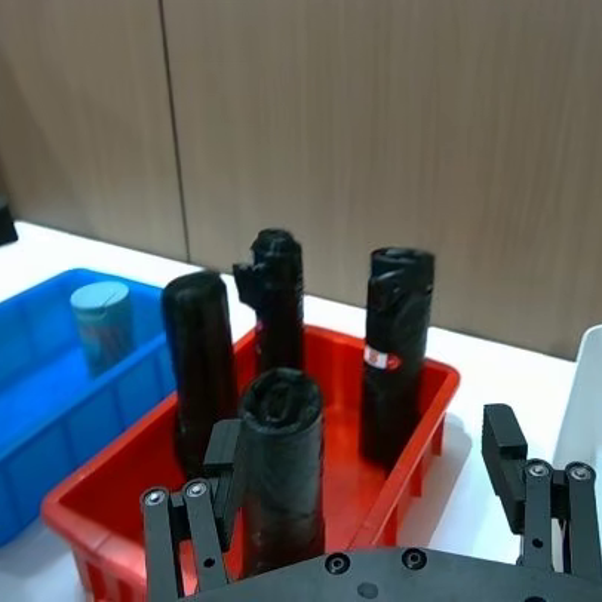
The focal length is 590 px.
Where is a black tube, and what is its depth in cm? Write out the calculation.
Pixel: (196, 297)
Endpoints: (176, 377), (233, 371)
Size in the image = sqrt((233 - 176)^2 + (377 - 371)^2) = 57 px
Real size: about 3.6 cm
Distance from the camera = focal length * real size / size in the image = 590 * 3.6 / 57 = 37.3 cm
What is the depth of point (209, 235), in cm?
72.8
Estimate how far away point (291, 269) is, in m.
0.436
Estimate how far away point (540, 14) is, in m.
0.477
